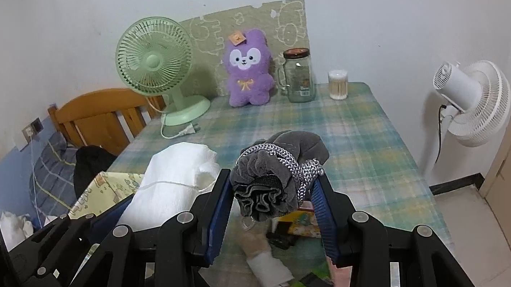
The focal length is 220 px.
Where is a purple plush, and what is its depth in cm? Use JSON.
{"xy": [246, 60], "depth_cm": 60.6}
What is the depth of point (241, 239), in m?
0.277
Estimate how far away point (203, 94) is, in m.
0.764
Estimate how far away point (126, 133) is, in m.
0.879
